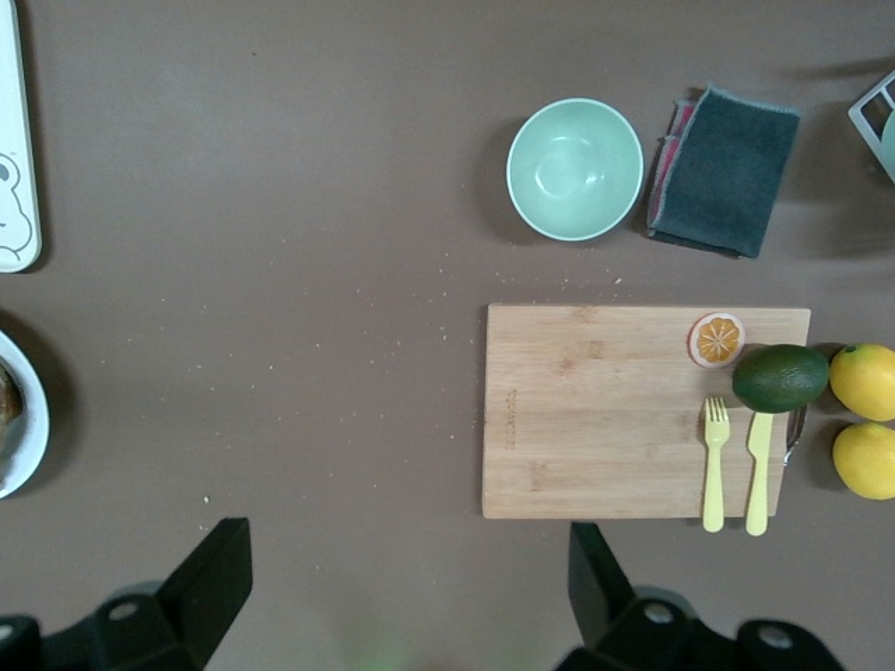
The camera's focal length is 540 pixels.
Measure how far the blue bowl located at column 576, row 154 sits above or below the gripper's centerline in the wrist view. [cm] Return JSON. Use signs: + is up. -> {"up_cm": 18.9}
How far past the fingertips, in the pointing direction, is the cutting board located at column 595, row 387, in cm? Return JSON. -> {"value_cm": 39.0}
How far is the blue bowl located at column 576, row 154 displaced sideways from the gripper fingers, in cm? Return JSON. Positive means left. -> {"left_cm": -13.1}
